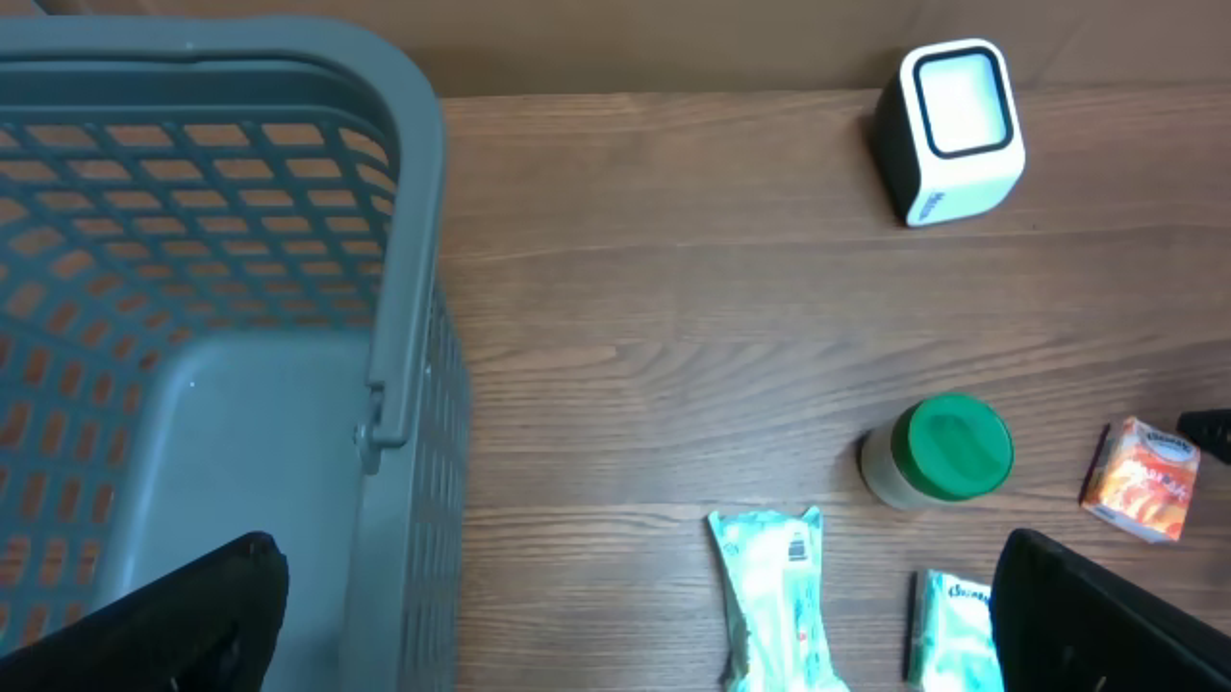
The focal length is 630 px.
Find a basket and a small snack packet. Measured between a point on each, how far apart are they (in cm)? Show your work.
Basket: pixel (237, 385), depth ≈ 47.8 cm
Small snack packet: pixel (1143, 477), depth ≈ 43.8 cm
Gap across the image ≈ 66.9 cm
Depth gap = 47.8 - 43.8 = 4.0 cm
Total distance = √(gap across the image² + depth gap²) = √(66.9² + 4.0²) = 67.0 cm
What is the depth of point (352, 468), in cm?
45.6
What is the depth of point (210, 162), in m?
0.30
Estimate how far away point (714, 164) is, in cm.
55.8
